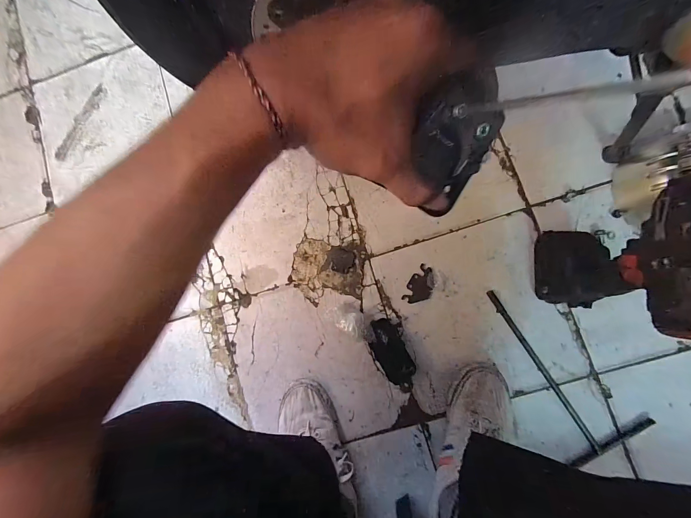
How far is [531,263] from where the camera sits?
528 millimetres

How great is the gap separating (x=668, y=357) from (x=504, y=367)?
0.259 m

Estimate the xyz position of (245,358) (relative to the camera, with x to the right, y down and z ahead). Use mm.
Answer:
(-188, 188, 572)

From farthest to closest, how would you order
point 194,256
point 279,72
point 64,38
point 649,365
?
point 64,38, point 649,365, point 194,256, point 279,72

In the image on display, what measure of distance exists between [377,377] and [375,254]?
22.3cm

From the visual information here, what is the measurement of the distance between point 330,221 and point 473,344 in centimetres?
34.1

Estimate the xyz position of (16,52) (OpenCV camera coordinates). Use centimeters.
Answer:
(-74.6, -46.9, 68.8)

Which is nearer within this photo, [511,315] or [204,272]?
[511,315]

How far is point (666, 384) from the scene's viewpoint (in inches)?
19.75

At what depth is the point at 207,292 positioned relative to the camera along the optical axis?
1.950ft

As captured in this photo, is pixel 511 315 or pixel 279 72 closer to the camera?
pixel 279 72

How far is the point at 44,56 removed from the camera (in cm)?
68.5

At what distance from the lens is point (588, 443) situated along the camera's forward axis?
0.493 m

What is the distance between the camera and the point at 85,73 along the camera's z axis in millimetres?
668

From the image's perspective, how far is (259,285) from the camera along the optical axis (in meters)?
0.580

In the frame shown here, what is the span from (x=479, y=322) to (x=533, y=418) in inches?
7.10

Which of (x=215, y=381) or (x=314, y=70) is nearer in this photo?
(x=314, y=70)

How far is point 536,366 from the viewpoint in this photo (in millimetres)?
516

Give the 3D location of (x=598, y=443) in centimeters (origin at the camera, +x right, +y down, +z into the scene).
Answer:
(41.0, 29.8, 49.1)

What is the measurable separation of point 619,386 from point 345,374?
1.509 feet

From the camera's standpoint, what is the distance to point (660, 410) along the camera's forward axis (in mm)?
498

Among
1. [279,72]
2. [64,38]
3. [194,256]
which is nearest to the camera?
[279,72]

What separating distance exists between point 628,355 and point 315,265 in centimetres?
55.1
